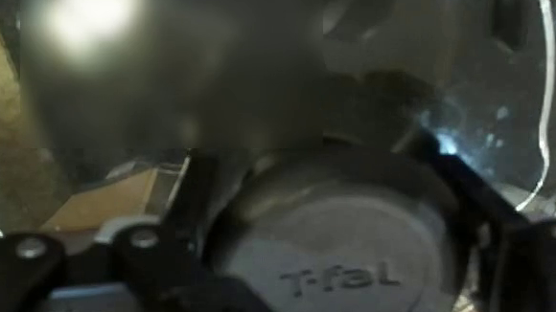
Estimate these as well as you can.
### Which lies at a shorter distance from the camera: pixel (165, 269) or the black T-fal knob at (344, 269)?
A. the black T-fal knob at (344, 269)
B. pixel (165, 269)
B

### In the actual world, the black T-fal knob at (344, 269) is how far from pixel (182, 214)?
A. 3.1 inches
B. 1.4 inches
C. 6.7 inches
B

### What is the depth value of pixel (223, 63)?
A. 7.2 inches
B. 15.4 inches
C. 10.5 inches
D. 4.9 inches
A

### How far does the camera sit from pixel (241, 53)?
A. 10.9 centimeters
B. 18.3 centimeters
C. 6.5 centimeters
B

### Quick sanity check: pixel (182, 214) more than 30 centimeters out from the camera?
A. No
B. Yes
A

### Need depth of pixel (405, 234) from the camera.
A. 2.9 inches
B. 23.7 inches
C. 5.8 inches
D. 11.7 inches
C

